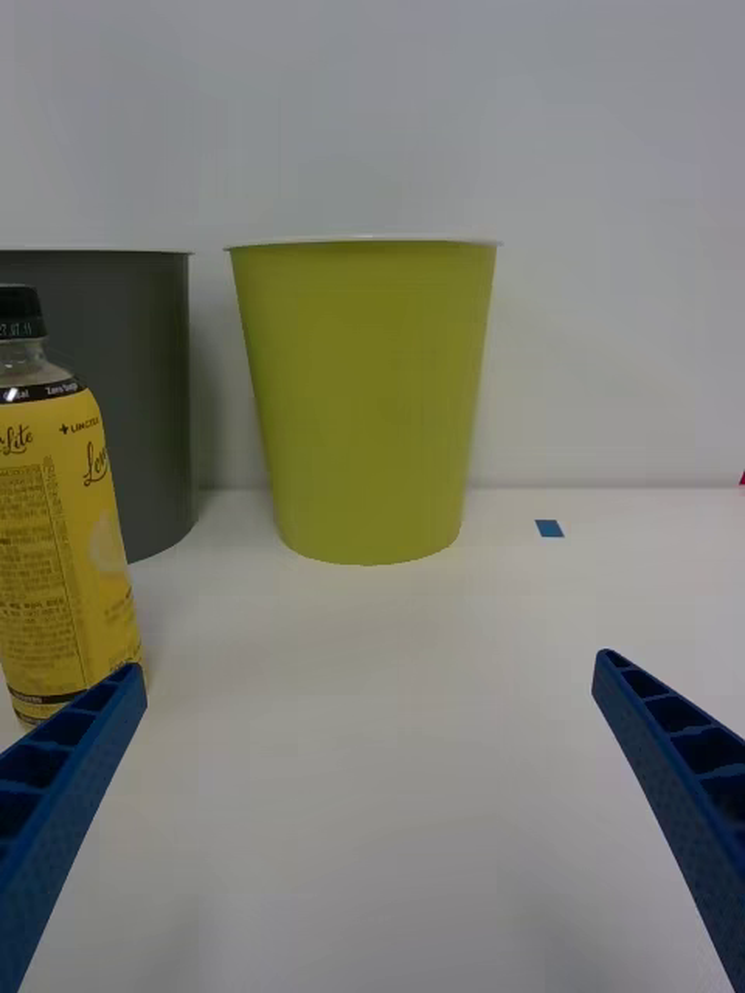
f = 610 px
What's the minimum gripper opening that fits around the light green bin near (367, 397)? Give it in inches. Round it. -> About 7 in.
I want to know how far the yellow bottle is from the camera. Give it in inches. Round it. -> It's 10 in away.
